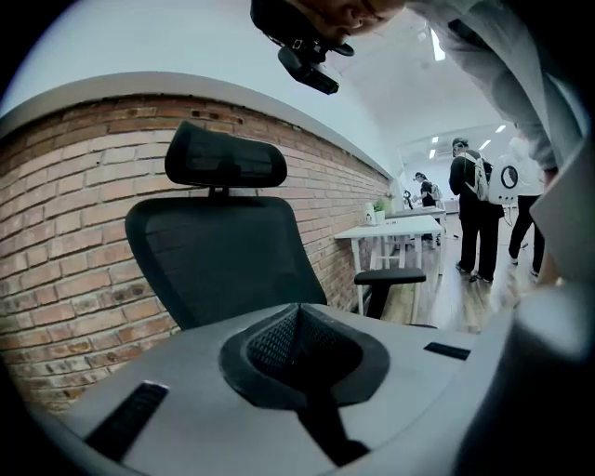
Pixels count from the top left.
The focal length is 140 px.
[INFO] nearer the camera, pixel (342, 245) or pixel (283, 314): Pixel (283, 314)
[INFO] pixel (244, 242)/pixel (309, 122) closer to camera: Pixel (244, 242)
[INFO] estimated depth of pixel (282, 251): 49.6 cm
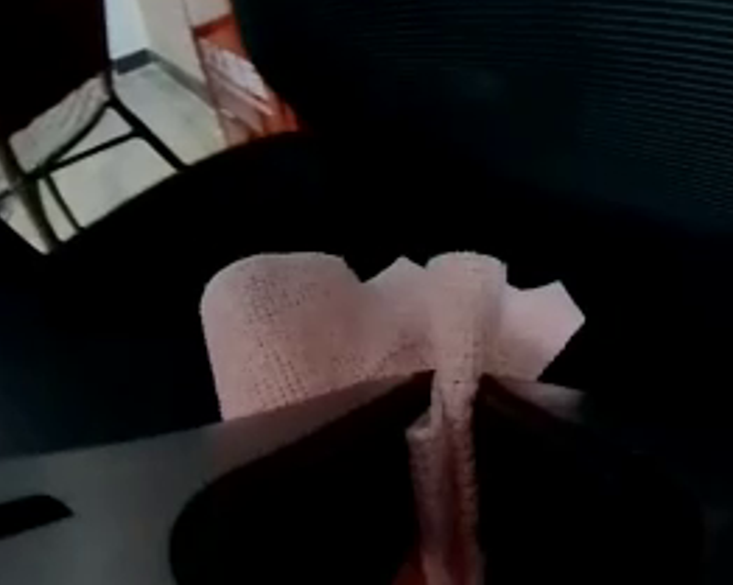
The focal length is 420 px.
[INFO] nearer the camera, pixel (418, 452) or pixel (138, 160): Pixel (418, 452)
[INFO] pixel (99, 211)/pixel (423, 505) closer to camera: Pixel (423, 505)
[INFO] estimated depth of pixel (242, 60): 41.1 cm
